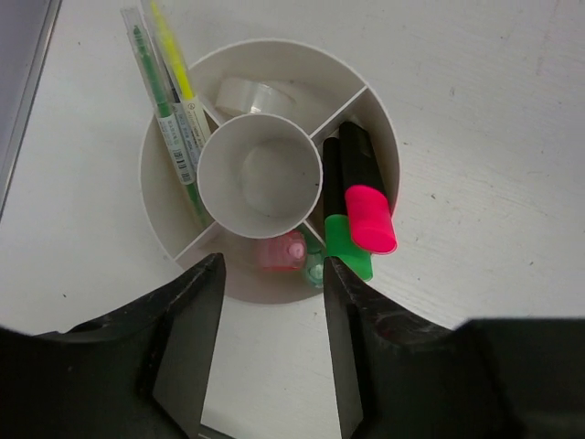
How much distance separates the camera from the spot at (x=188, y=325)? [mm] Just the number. 98
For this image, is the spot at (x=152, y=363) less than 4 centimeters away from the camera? No
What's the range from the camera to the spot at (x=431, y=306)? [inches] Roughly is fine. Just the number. 11
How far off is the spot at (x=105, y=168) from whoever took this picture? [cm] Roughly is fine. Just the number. 30
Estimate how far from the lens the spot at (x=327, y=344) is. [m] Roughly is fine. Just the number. 0.30
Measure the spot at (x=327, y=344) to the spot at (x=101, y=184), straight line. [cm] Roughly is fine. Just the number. 24
